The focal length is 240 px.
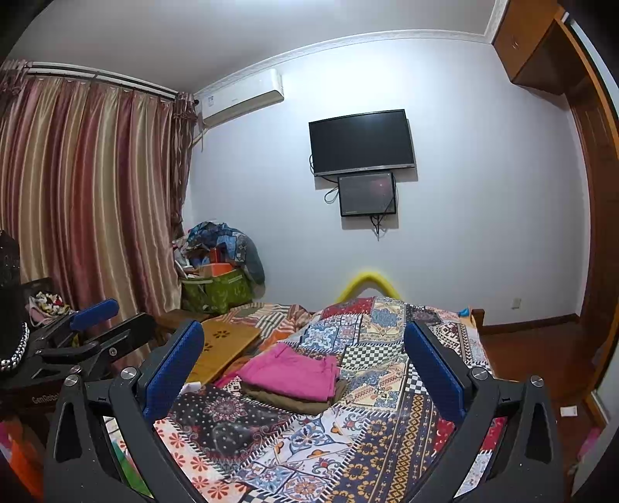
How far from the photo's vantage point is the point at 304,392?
0.50 metres

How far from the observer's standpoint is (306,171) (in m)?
1.75

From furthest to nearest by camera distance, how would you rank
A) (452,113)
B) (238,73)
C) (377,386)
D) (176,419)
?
(238,73), (452,113), (377,386), (176,419)

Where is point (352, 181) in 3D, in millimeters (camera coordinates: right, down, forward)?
(343, -513, 1568)

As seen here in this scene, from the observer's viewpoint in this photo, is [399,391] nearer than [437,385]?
No

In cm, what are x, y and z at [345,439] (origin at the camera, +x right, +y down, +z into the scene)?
(8.4, 35.6, 35.9)

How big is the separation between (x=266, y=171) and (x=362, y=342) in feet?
5.14

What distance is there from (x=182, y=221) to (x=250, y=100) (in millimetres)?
1307

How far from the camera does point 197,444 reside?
1.099 feet

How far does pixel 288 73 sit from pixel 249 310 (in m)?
1.94

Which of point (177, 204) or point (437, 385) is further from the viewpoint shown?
point (177, 204)

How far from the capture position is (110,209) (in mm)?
1305

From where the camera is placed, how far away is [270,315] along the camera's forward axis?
1245mm

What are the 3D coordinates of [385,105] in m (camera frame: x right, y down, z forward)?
(0.613, -1.104, 1.426)

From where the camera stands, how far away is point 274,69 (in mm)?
1554

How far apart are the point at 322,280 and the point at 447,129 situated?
4.937ft

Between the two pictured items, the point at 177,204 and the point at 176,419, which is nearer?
the point at 176,419

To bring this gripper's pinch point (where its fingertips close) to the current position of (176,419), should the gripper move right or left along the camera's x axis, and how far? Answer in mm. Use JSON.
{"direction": "left", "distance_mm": 279}

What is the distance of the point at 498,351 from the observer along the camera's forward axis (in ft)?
3.85

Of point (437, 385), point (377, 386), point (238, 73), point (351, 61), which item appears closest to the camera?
point (437, 385)

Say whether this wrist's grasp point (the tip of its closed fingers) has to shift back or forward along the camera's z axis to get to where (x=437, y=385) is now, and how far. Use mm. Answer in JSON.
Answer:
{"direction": "back", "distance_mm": 53}

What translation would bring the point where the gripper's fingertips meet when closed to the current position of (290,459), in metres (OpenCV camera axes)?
(-0.022, 0.322, 0.178)

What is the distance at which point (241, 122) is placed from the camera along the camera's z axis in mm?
1886

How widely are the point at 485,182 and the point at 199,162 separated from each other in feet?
8.26

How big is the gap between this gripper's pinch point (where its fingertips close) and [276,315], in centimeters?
116.0

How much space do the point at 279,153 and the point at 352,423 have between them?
1853 mm

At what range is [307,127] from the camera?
1679mm
